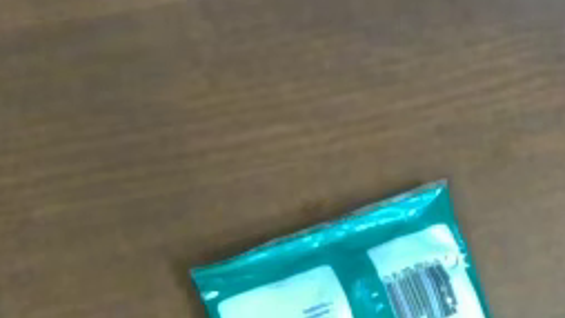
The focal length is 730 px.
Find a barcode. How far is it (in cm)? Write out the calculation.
Position in the image: (421, 290)
Opposite edges: (391, 306), (450, 285)
Size in pixels = √((450 - 391)² + (306 - 285)²) = 63 px
Real size ≈ 3.3 cm
Depth = focal length × real size / size in pixels = 730 × 3.3 / 63 = 38.2 cm
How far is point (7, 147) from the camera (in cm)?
36.6
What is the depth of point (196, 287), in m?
0.36
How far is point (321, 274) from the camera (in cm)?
36.0
